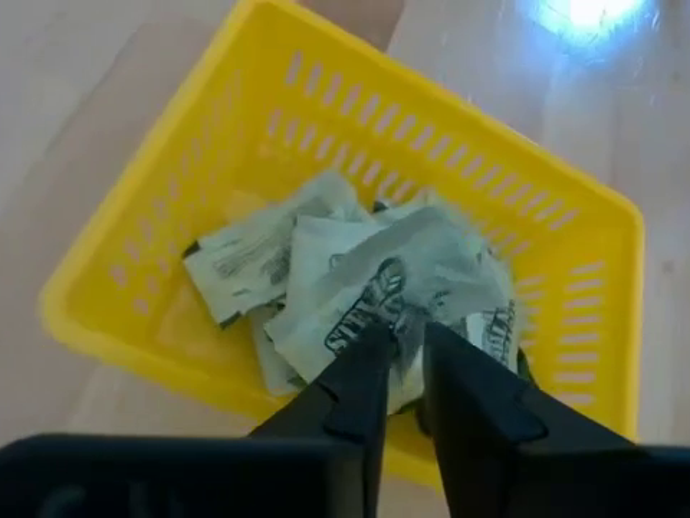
### Along the viewing direction, how far away is the surface at (293, 320)?
[A] 2.9 inches [B] 5.5 inches
B

### What distance is the surface at (680, 74) from the camera at?
[A] 4.7 inches [B] 12.6 inches [C] 20.6 inches [D] 7.7 inches
B

### Is the surface at (423, 43) farther from the camera than the surface at (17, 140), or is it the other way around?
[A] the surface at (17, 140) [B] the surface at (423, 43)
B

### How far off is the surface at (440, 115) from whoever took this picture?
[A] 3.0 inches [B] 1.5 inches [C] 6.0 inches
C

### How far off is the surface at (680, 405) from the surface at (440, 115)?
[A] 12.9 inches [B] 7.3 inches [C] 22.9 inches
B

### Could you figure out which of the surface at (387, 61) and the surface at (680, 405) is farther away?
[A] the surface at (680, 405) [B] the surface at (387, 61)
A

### dist the surface at (387, 61) to the surface at (293, 320)?
[A] 3.4 inches [B] 11.7 inches [C] 6.3 inches
A

